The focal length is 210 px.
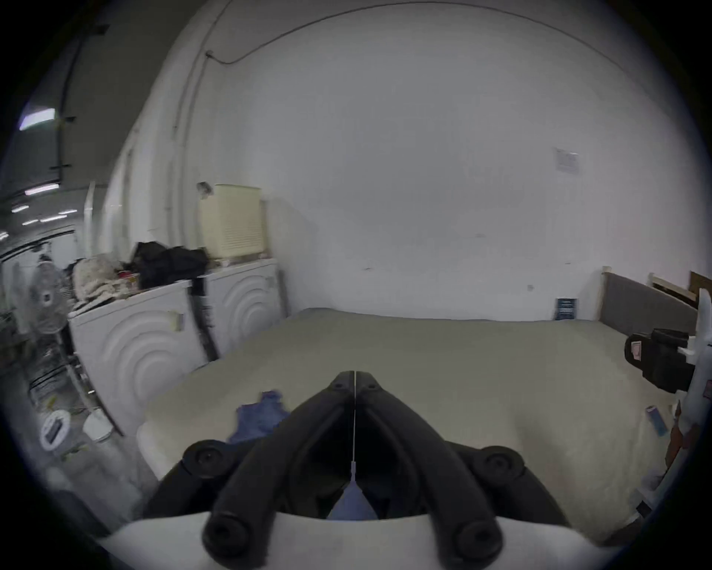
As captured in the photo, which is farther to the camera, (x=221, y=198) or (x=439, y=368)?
(x=221, y=198)

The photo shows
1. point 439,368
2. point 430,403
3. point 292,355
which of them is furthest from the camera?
point 292,355

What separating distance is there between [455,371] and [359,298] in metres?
0.804

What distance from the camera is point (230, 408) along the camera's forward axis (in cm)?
49.0

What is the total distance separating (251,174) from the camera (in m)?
1.415

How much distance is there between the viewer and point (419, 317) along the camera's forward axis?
4.025 ft

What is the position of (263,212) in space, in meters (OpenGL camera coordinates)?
(-0.618, 0.492, -1.259)

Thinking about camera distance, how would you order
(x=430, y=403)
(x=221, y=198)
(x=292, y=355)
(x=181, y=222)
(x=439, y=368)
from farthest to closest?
(x=181, y=222)
(x=221, y=198)
(x=292, y=355)
(x=439, y=368)
(x=430, y=403)

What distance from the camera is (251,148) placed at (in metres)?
1.359

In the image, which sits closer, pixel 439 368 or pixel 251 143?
pixel 439 368

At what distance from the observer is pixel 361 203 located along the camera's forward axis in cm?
119.4

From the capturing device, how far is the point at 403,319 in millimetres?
1153

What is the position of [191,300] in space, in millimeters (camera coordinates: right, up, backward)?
(-725, -62, -743)

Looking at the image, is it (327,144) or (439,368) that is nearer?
(439,368)

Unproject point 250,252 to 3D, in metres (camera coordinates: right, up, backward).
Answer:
(-0.645, 0.205, -1.174)

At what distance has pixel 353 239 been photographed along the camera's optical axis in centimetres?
126.7

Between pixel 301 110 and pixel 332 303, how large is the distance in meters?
1.446

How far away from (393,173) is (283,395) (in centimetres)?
119.5

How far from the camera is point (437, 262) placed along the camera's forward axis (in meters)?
1.121

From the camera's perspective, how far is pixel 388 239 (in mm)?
1191

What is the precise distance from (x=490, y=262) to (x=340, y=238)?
906 millimetres

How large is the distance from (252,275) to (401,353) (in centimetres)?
83.8

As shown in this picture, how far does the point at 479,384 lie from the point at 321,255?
1.152 meters
